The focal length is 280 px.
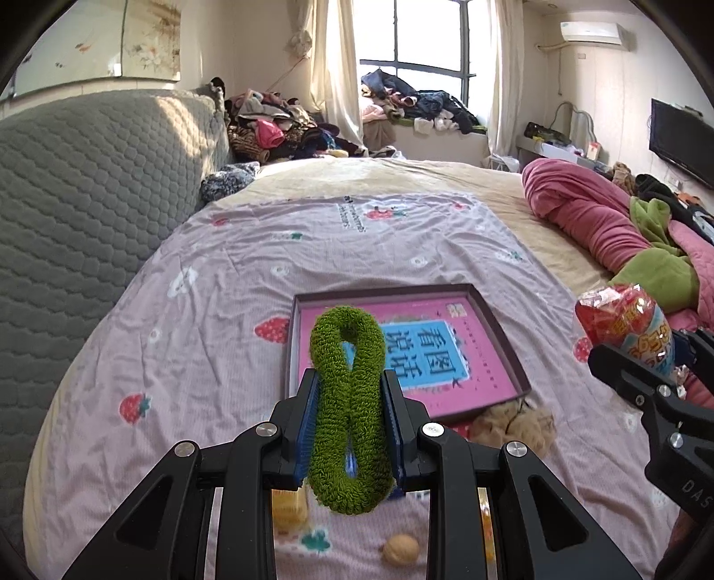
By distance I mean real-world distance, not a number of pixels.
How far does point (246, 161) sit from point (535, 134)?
2904mm

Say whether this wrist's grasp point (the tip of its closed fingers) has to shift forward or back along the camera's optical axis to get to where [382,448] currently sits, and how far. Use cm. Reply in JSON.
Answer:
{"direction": "back", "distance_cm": 3.8}

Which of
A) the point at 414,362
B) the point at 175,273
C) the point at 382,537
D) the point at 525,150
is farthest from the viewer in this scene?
the point at 525,150

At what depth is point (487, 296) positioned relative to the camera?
1.513ft

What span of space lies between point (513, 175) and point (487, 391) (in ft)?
5.265

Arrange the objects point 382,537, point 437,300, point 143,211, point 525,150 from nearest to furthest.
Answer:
point 382,537 → point 437,300 → point 143,211 → point 525,150

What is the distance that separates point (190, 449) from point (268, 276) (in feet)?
1.524

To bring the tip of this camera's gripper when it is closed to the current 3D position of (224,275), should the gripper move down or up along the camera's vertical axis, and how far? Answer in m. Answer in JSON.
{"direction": "up", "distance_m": 0.097}

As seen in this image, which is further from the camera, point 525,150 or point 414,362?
point 525,150

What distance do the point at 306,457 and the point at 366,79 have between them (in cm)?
310.0

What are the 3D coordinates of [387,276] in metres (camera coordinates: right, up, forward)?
(0.064, 0.054, 0.502)

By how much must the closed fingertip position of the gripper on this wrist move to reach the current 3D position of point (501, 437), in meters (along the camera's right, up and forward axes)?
(0.160, -0.107, 0.110)

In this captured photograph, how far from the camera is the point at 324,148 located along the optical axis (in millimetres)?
1633

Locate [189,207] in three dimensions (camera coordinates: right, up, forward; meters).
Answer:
(-0.635, 0.383, 0.891)

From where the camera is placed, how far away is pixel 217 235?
25.32 inches

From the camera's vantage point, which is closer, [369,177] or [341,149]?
[369,177]

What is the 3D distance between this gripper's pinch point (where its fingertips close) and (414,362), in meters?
0.251

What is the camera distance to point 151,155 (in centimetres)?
63.9

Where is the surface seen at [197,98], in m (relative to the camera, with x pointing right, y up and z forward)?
(-0.818, 1.087, 0.964)

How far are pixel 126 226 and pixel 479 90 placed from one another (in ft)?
11.432

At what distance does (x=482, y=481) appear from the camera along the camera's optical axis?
0.062 metres

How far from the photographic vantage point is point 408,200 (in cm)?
81.4

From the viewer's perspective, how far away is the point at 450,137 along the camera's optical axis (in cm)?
230.8

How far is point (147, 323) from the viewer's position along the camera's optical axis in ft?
1.321

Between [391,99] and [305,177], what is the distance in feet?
6.207

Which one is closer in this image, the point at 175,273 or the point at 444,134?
the point at 175,273

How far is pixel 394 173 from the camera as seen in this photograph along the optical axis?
1.142 metres
